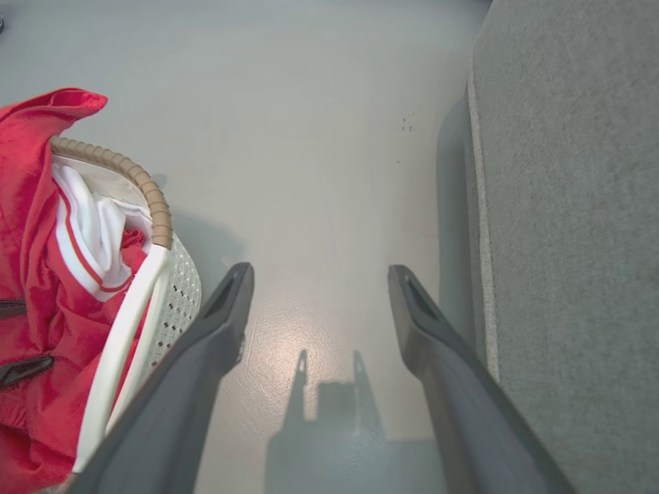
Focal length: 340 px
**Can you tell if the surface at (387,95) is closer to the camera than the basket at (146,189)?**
No.

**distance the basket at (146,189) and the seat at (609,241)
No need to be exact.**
Approximately 23 centimeters.

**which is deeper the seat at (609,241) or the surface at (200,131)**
The surface at (200,131).

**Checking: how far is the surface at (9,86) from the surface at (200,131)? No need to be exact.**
Approximately 28 centimeters.

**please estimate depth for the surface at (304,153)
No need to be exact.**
Approximately 39 centimeters.

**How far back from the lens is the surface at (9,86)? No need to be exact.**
Approximately 40 centimeters.

